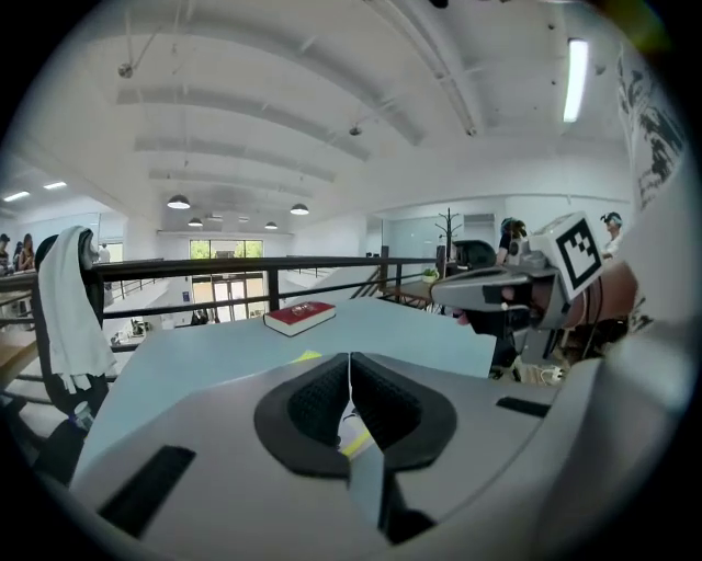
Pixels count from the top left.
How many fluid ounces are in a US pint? There are 16 US fluid ounces in a US pint.
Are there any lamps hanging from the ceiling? Yes, several dome-shaped lamps hang from it.
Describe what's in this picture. A fisheye view from a gripper over a light-colored table, with a second gripper on the right and a bright, high-ceilinged white room with railings and people behind it.
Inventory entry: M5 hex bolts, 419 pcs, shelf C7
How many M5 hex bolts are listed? 419 pcs
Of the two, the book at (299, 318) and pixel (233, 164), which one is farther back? pixel (233, 164)
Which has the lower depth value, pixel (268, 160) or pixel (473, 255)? pixel (473, 255)
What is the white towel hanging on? the back of a black chair
